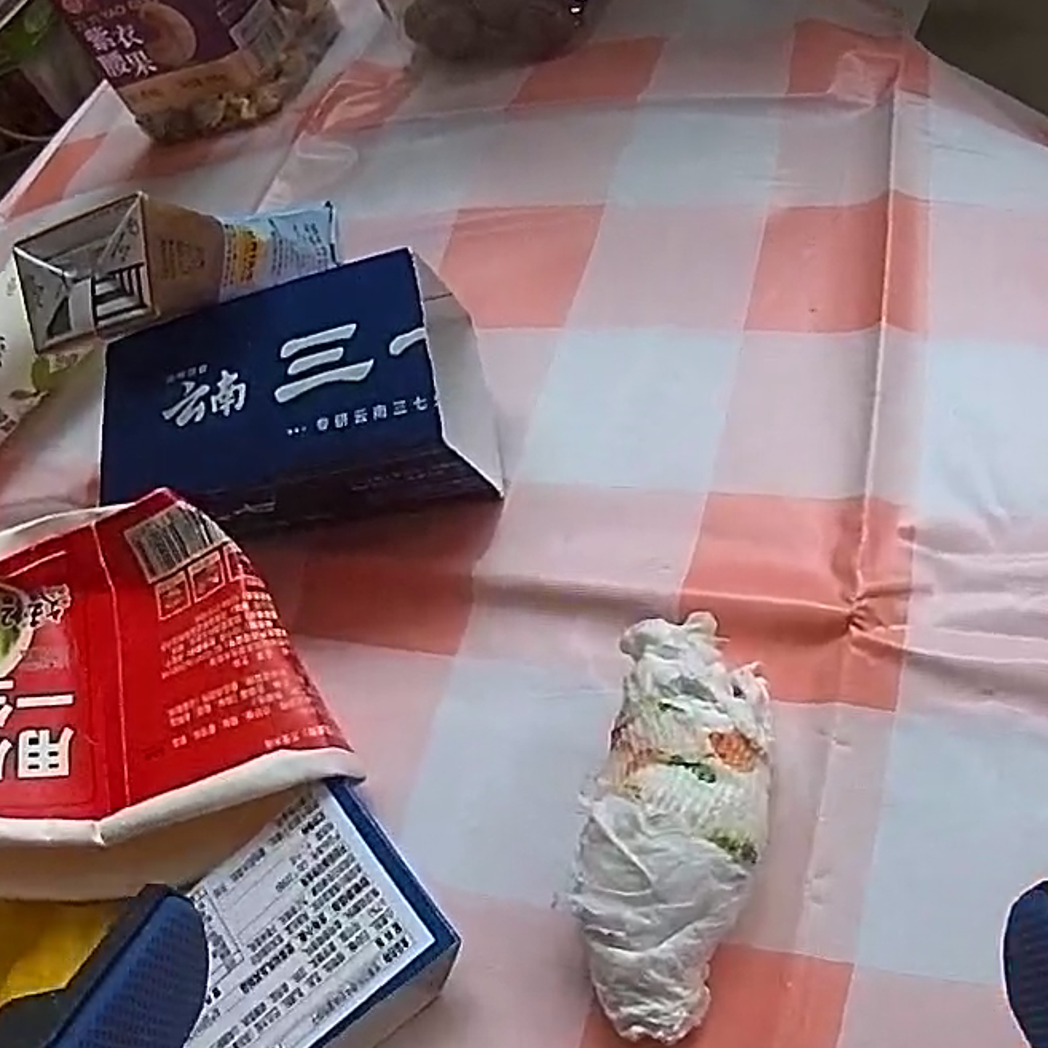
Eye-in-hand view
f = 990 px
Considering only the image's vertical axis, the way the blue box at (294, 405) lies from the red noodle bowl at (86, 701) is up.
Carrying the blue box at (294, 405) to the wrapped tissue wad means a horizontal move to the right in the frame.
If the robot picked up the blue box at (294, 405), it would carry it to the red noodle bowl at (86, 701) by moving it to the left in the frame.
the location of the wrapped tissue wad at (677, 812) relative to the white-and-blue box at (294, 972), in camera left/right, up/down, forward/back: 83 millimetres to the right, 41 millimetres up and 15 millimetres back
To reach the blue box at (294, 405), the small carton at (102, 278) would have to move horizontally in the image, toward the right.
Toward the small carton at (102, 278), the red noodle bowl at (86, 701) must move in the image in this vertical direction: up.
